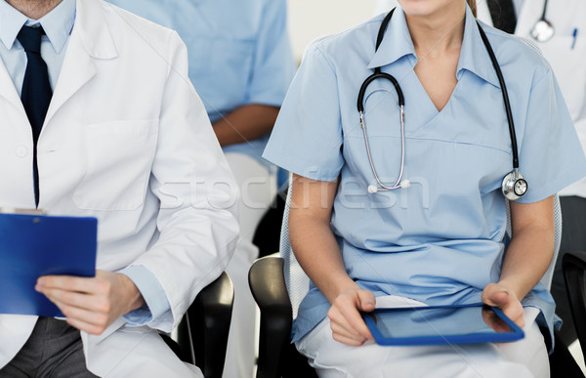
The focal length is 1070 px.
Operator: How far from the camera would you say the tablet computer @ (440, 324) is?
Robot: roughly 59.8 inches
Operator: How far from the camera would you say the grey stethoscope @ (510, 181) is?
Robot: roughly 66.6 inches
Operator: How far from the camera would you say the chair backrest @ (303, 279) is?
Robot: roughly 71.9 inches
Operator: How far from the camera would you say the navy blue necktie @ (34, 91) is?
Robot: roughly 61.7 inches
